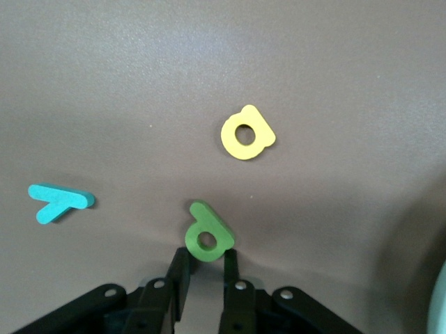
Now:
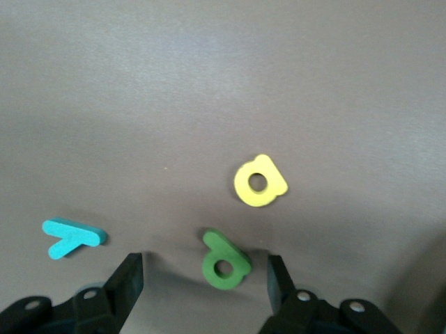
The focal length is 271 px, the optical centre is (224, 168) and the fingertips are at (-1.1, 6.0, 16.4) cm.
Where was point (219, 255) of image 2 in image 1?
[203, 226]
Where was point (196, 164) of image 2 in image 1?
[182, 120]
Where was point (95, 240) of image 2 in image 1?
[82, 202]
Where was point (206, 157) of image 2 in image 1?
[191, 112]
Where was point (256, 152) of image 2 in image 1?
[243, 104]
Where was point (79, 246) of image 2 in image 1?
[67, 209]
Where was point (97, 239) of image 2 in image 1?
[85, 202]
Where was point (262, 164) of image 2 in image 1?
[249, 115]
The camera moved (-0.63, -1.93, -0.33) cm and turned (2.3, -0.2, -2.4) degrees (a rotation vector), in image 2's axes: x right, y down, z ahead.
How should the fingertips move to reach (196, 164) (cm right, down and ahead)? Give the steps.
In image 1: (182, 120)
Lens distortion: small
With the camera's turn undone = (182, 120) rotated by (-2.3, 0.2, 2.4) degrees = (185, 129)
Shift in y = 129 - 164 = -35 px
Pixels from centre = 129 - 168 = -39 px
Depth = (focal length * move down - pixels from centre * move ahead) / shift = (271 * (-1.93) - (-39) * (-0.33)) / (-35) = (-523.03 - 12.87) / (-35) = -535.9 / (-35) = 15.3 cm
Right of the camera = (x - centre x) * depth / focal length = (196 - 224) * 15.3 / 271 = -1.6 cm
Down from the camera = (y - centre y) * depth / focal length = (164 - 168) * 15.3 / 271 = -0.2 cm
Offset = (right, down, depth) - fingertips = (-1.6, -0.2, 15.3) - (-1.1, 6.0, 16.4) = (-0.5, -6.2, -1.1) cm
Would the fingertips close on that exact spot? no
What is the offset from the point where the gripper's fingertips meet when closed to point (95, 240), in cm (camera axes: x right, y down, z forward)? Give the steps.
In image 1: (82, 202)
Lens distortion: small
With the camera's turn undone = (82, 202) rotated by (-2.3, 0.2, 2.4) degrees = (81, 207)
Shift in y = 207 - 240 = -33 px
Pixels from centre = 207 - 168 = 39 px
Depth = (focal length * move down - pixels from centre * move ahead) / shift = (271 * (-1.93) - 39 * (-0.33)) / (-33) = (-523.03 - (-12.87)) / (-33) = -510.16 / (-33) = 15.5 cm
Right of the camera = (x - centre x) * depth / focal length = (95 - 224) * 15.5 / 271 = -7.4 cm
Down from the camera = (y - centre y) * depth / focal length = (240 - 168) * 15.5 / 271 = 4.1 cm
Offset = (right, down, depth) - fingertips = (-7.4, 4.1, 15.5) - (-1.1, 6.0, 16.4) = (-6.3, -1.9, -0.9) cm
Would the fingertips close on that exact spot? no
